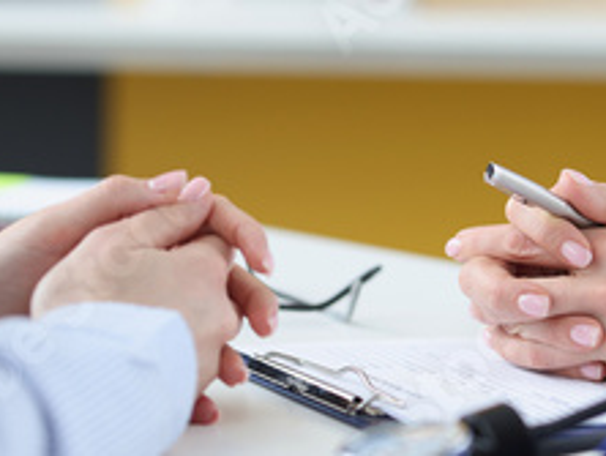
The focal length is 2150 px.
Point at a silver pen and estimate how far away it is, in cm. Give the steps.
Pixel: (533, 195)
Endpoints: (487, 170), (601, 225)
Span in the image = sqrt((601 - 487)^2 + (225 - 170)^2) = 127 px
Real span ≈ 5.1 cm
Depth = focal length * real span / span in the image = 2150 * 5.1 / 127 = 86.3 cm
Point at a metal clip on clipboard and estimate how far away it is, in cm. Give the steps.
Pixel: (320, 389)
Endpoints: (244, 359), (405, 405)
Span in the image = sqrt((405 - 244)^2 + (405 - 359)^2) = 167 px
Real span ≈ 6.6 cm
Depth = focal length * real span / span in the image = 2150 * 6.6 / 167 = 85.0 cm
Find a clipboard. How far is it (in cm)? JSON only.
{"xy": [525, 389], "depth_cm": 85.1}
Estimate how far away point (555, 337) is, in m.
0.88
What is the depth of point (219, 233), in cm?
86.5
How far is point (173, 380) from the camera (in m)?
0.76
